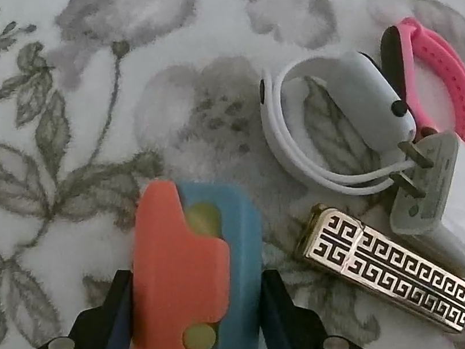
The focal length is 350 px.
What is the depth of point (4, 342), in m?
0.120
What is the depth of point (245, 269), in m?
0.104
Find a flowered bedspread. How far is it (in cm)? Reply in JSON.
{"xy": [50, 24], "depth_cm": 14.9}
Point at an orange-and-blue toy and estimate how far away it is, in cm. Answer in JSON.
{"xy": [196, 268], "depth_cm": 10.3}
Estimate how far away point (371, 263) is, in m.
0.108
